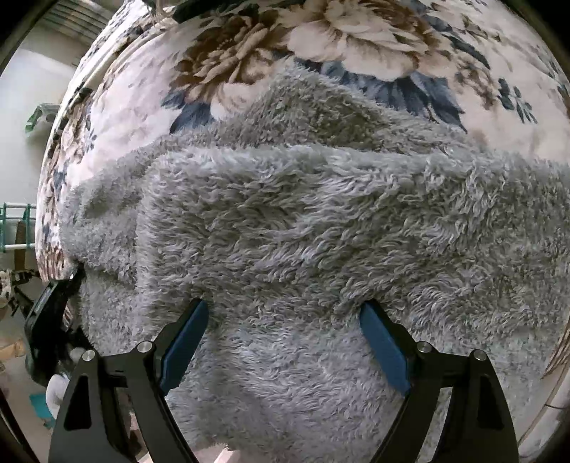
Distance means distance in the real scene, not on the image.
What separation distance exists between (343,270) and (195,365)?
122 mm

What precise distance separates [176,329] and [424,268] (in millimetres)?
133

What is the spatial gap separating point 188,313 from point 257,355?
53 mm

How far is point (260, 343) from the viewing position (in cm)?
12.7

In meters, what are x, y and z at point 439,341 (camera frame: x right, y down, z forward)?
(0.099, 0.061, 0.099)

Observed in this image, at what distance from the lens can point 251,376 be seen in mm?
126

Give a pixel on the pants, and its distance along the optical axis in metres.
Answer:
(302, 228), 0.112 metres

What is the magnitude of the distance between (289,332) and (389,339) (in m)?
0.064

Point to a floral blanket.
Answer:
(320, 35)

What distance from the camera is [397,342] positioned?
0.072 m

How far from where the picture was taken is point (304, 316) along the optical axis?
0.407ft

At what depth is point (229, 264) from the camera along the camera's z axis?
0.404ft

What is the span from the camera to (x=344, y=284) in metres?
0.115

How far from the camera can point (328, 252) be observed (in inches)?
4.36

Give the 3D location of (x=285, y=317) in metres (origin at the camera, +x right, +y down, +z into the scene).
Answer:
(0.003, 0.045, 0.126)

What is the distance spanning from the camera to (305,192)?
0.362ft
